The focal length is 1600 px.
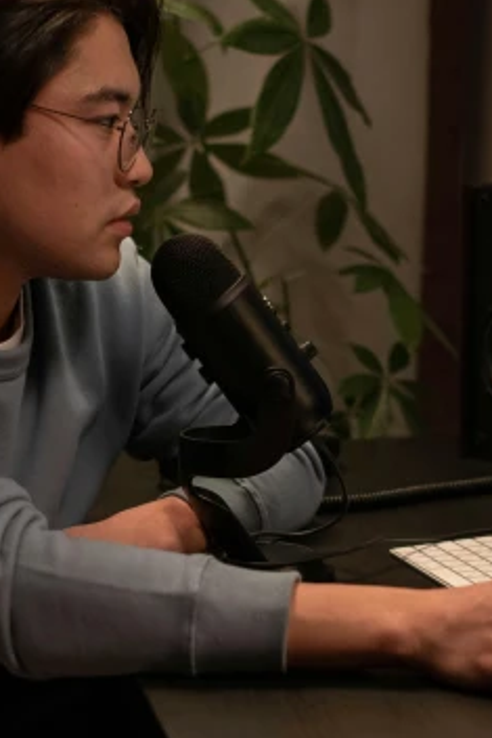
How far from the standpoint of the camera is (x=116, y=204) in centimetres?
144

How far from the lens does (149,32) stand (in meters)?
1.57

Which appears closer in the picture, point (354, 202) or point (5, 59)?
point (5, 59)

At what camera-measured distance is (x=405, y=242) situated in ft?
9.54

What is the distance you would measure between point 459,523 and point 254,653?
53cm

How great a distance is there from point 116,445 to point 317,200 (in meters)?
1.27

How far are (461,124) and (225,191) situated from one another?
46cm

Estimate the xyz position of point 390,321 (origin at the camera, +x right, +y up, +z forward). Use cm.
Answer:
(26, 8, 289)

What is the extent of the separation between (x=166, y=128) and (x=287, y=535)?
1.18 m

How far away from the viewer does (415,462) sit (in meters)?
1.93

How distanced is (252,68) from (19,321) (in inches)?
55.3

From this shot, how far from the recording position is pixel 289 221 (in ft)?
9.28

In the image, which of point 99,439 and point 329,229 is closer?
point 99,439

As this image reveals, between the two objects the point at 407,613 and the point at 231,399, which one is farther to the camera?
the point at 231,399

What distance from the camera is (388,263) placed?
2895 millimetres

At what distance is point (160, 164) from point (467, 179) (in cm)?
63

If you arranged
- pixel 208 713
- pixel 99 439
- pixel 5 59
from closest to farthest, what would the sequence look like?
pixel 208 713
pixel 5 59
pixel 99 439

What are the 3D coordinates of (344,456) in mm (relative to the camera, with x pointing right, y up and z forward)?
(122, -108, 1983)

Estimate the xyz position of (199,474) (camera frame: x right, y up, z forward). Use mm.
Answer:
(-42, -96, 1451)

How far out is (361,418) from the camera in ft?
8.72

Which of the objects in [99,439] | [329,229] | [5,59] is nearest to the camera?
[5,59]

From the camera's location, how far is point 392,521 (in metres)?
1.61

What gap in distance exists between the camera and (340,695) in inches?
42.9
